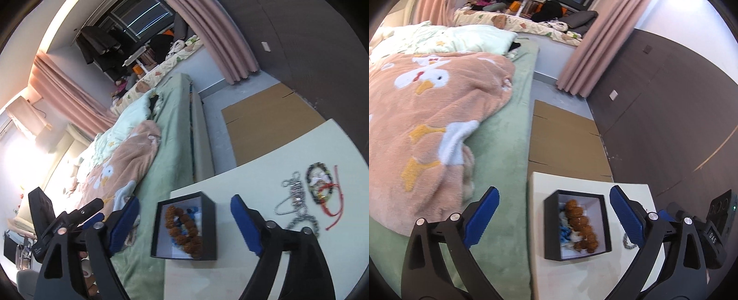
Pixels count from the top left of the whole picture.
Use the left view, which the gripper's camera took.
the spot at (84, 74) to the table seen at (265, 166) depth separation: 51.7 inches
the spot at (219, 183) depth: 11.6 inches
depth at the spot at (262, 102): 39.0 inches
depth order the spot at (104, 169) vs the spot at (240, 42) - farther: The spot at (240, 42)
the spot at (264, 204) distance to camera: 8.2 inches
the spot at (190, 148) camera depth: 24.6 inches
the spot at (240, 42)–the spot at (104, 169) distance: 63.4 inches
